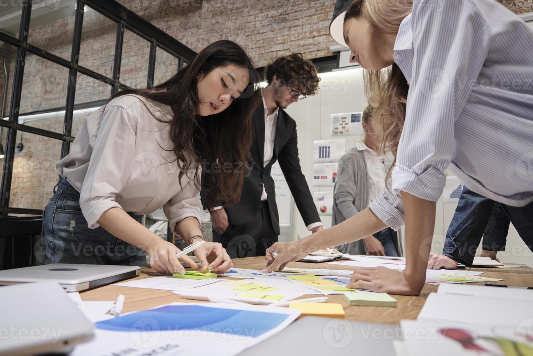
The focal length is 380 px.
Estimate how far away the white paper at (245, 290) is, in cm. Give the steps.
Edge pixels: (175, 291), (316, 291)
Actual span ≈ 28.3 cm
Span in pixels = 316 - 175 = 141 px
Distance = focal length × actual span / span in pixels = 380 × 28.3 / 141 = 76.3 cm
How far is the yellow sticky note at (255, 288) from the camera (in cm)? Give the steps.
Edge pixels: (235, 286), (275, 290)
Actual span ≈ 8.2 cm
Span in pixels = √((275 - 235)² + (290 - 286)²) = 40 px
Distance = focal length × actual span / span in pixels = 380 × 8.2 / 40 = 77.9 cm
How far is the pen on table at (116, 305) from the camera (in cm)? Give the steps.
Edge pixels: (124, 295), (112, 315)
Actual span ≈ 3.2 cm
Span in pixels = √((124 - 112)² + (315 - 295)²) = 23 px
Distance = focal length × actual span / span in pixels = 380 × 3.2 / 23 = 52.9 cm
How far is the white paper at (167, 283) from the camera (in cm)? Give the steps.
Edge pixels: (113, 285), (221, 280)
Actual span ≈ 24.3 cm
Span in pixels = √((221 - 113)² + (285 - 280)²) = 108 px
Distance = focal length × actual span / span in pixels = 380 × 24.3 / 108 = 85.5 cm
